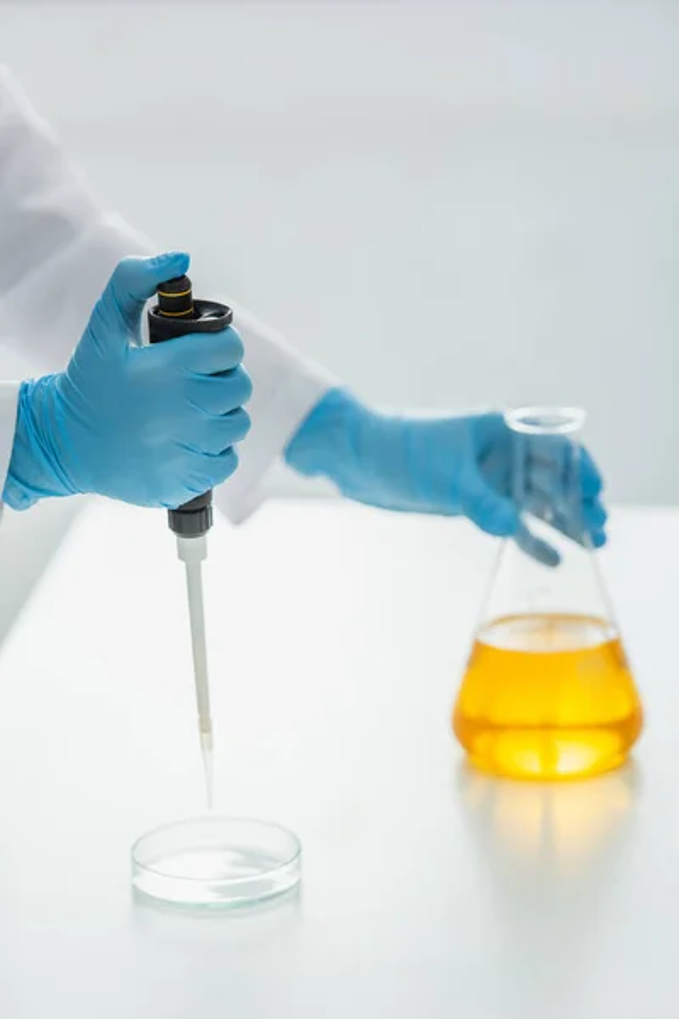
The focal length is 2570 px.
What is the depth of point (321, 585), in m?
1.507
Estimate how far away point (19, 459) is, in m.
1.233
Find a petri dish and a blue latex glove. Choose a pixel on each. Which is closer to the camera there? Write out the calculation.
Petri dish: at (216, 863), depth ≈ 113.1 cm
Blue latex glove: at (447, 469), depth ≈ 139.3 cm
Comparison: 113.1 < 139.3
Closer: petri dish
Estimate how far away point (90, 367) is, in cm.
115.9
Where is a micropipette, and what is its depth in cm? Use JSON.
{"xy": [199, 510], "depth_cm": 113.2}
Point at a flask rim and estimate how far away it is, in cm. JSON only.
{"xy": [545, 420], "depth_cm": 121.5}
